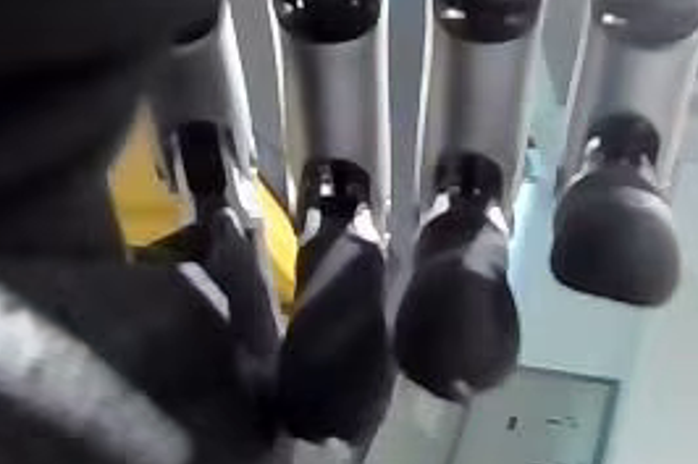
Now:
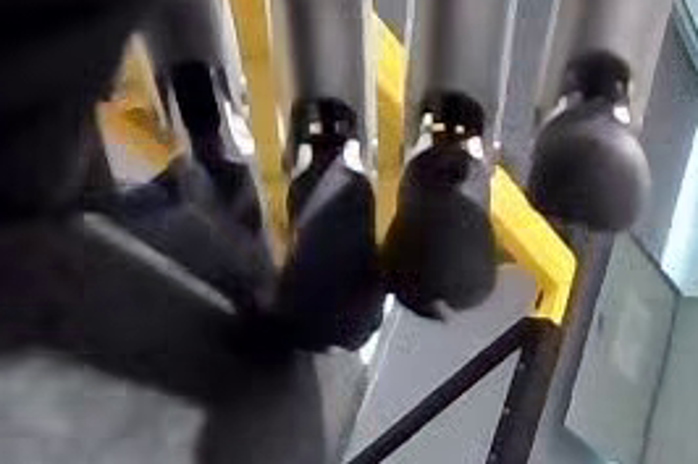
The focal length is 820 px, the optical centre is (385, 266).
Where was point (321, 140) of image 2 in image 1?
moved
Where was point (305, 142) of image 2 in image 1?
moved
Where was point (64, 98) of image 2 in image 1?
on the gripper
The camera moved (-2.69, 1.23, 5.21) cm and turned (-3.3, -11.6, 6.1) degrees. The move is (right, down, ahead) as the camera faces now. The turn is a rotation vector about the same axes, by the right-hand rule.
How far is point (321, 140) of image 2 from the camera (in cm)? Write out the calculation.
Same point in image 1: it moved, so can't triangulate
Estimated depth ~ 16.1 cm
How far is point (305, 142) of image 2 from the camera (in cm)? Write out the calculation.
Same point in image 1: it moved, so can't triangulate
Estimated depth ~ 16.2 cm
